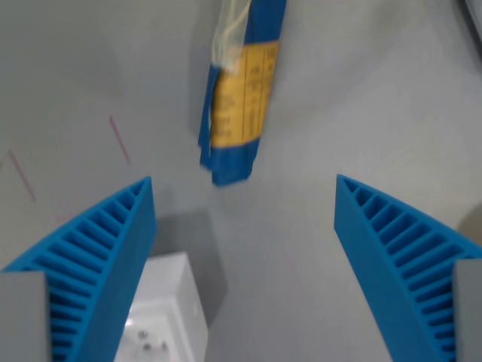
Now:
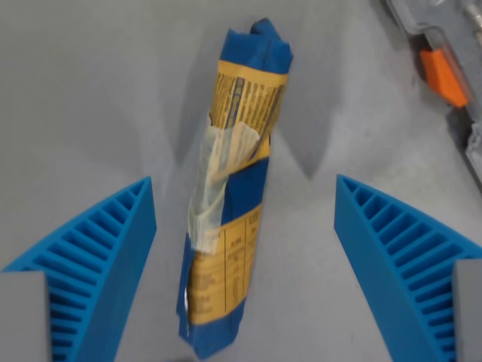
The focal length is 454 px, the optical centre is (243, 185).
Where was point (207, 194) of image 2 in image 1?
[233, 10]
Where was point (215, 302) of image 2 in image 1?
[234, 126]
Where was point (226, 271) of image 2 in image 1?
[245, 97]
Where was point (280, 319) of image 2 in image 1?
[289, 172]
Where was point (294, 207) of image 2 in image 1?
[308, 54]
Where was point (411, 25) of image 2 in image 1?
out of view
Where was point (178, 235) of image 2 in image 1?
[198, 80]
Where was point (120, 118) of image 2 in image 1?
out of view
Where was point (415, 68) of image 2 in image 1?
out of view
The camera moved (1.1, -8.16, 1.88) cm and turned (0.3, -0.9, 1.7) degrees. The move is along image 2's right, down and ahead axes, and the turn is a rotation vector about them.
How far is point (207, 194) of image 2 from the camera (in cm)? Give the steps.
Match in image 1: (233, 10)
Lens distortion: small
Without the rotation = (233, 10) rotated by (-0.3, 0.9, -1.7) degrees = (235, 13)
Disparity in y = 13 − 194 = -181 px
Pixels from centre = 13 − 185 = -172 px
Depth = (focal length × move down − pixels from centre × move ahead) ÷ disparity = (454 × (-8.16) − (-172) × 1.88) ÷ (-181) = (-3704.64 − (-323.36)) ÷ (-181) = -3381.28 ÷ (-181) = 18.7 cm
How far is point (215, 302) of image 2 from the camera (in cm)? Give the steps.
Match in image 1: (234, 126)
Lens distortion: small
Without the rotation = (234, 126) rotated by (-0.3, 0.9, -1.7) degrees = (239, 129)
Disparity in y = 129 − 302 = -173 px
Pixels from centre = 129 − 185 = -56 px
Depth = (focal length × move down − pixels from centre × move ahead) ÷ disparity = (454 × (-8.16) − (-56) × 1.88) ÷ (-173) = (-3704.64 − (-105.28)) ÷ (-173) = -3599.36 ÷ (-173) = 20.8 cm
